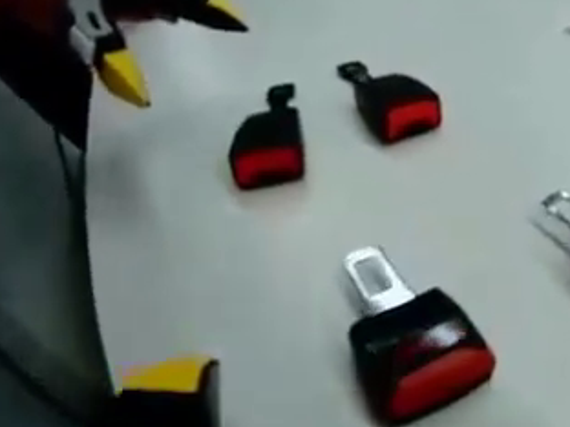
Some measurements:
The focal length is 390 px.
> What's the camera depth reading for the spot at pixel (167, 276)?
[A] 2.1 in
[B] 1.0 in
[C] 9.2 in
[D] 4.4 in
[C] 9.2 in
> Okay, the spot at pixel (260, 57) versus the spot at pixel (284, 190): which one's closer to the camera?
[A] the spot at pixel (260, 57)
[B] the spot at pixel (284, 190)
[B] the spot at pixel (284, 190)
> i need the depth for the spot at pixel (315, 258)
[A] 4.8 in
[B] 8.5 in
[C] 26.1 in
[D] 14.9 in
[B] 8.5 in
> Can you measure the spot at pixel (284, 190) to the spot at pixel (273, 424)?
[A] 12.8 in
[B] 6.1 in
[B] 6.1 in
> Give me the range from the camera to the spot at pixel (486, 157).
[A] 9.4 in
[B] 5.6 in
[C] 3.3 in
[A] 9.4 in
